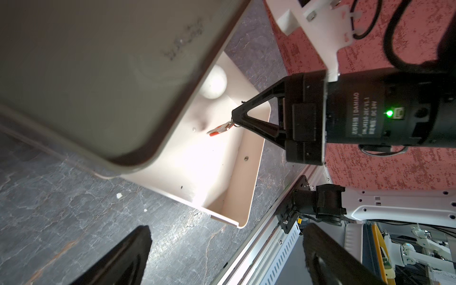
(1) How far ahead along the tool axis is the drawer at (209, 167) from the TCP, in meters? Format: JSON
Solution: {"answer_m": 0.144}
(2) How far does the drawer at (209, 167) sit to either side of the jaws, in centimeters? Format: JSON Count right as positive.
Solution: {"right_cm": -2.6}
